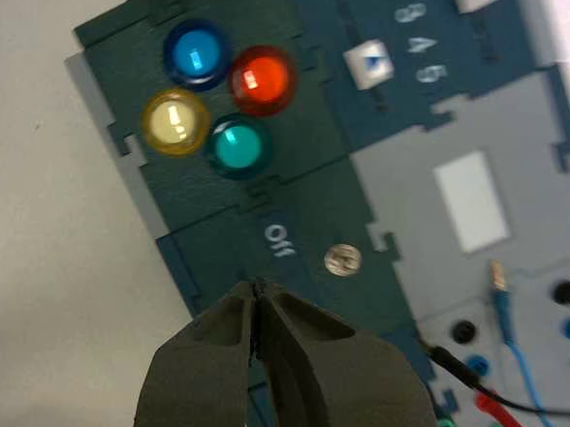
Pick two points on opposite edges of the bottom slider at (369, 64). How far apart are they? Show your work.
Real span ~ 1.9 cm
Edge pixels: (360, 44), (378, 83)
Span in pixels = sqrt((378 - 360)**2 + (83 - 44)**2) = 43 px
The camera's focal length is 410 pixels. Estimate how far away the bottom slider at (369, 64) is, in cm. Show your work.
Distance = focal length * real span / span in pixels = 410 * 1.9 / 43 = 18.1 cm
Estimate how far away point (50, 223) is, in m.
0.302
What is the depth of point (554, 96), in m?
0.198
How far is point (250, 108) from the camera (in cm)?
19.7
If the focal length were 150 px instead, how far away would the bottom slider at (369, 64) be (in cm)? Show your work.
Distance = focal length * real span / span in pixels = 150 * 1.9 / 43 = 6.6 cm
